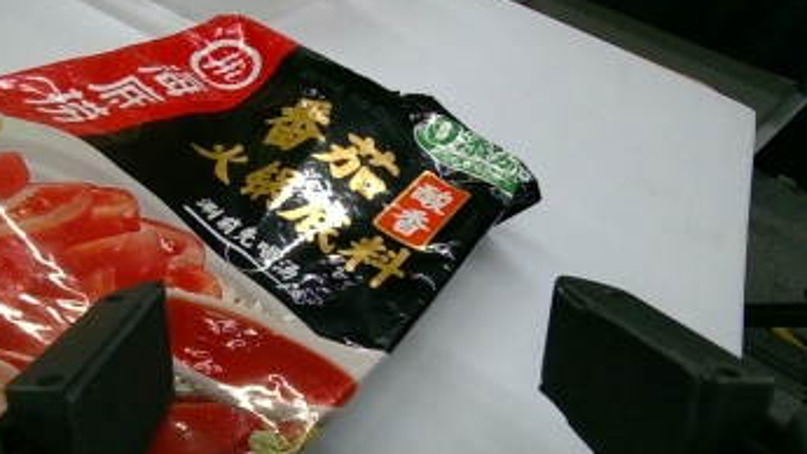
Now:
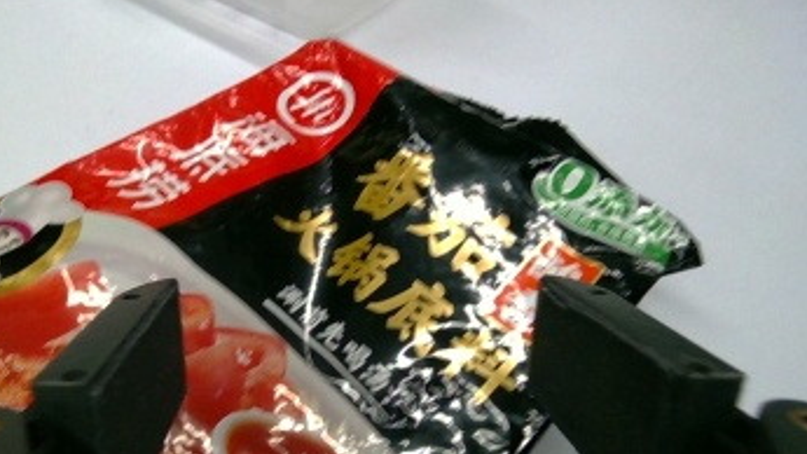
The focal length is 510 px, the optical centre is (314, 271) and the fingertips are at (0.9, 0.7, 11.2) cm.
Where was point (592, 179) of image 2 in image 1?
[458, 130]
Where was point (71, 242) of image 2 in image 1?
out of view
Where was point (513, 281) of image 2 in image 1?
[399, 202]
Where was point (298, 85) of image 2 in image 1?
[210, 48]
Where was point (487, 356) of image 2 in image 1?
[380, 255]
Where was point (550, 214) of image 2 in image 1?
[428, 154]
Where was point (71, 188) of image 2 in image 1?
out of view
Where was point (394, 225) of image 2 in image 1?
[299, 154]
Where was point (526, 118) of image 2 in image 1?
[407, 93]
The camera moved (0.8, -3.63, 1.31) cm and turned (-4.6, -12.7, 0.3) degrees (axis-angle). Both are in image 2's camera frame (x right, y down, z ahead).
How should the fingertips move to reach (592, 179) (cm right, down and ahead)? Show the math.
Match in image 1: (458, 130)
Lens distortion: small
Without the rotation = (458, 130) rotated by (4.6, 12.7, -0.3) degrees = (596, 67)
Shift in y = 67 - 179 = -112 px
Pixels from centre = 67 - 271 = -204 px
Depth = (focal length * move down - pixels from centre * move ahead) / shift = (510 * (-3.63) - (-204) * 1.31) / (-112) = (-1851.3 - (-267.24)) / (-112) = -1584.06 / (-112) = 14.1 cm
Right of the camera = (x - centre x) * depth / focal length = (592 - 314) * 14.1 / 510 = 7.7 cm
Down from the camera = (y - centre y) * depth / focal length = (179 - 271) * 14.1 / 510 = -2.5 cm
Offset = (right, down, depth) - fingertips = (7.7, -2.5, 14.1) - (0.9, 0.7, 11.2) = (6.8, -3.2, 2.9) cm
If I closed now, would that point be between the fingertips? no
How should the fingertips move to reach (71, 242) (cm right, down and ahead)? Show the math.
Match in image 1: out of view, so can't triangulate
Depth ~ 12.2 cm
Right of the camera = (x - centre x) * depth / focal length = (71 - 314) * 12.2 / 510 = -5.8 cm
Down from the camera = (y - centre y) * depth / focal length = (242 - 271) * 12.2 / 510 = -0.7 cm
Offset = (right, down, depth) - fingertips = (-5.8, -0.7, 12.2) - (0.9, 0.7, 11.2) = (-6.7, -1.4, 1.0) cm
If I closed now, would that point be between the fingertips? no
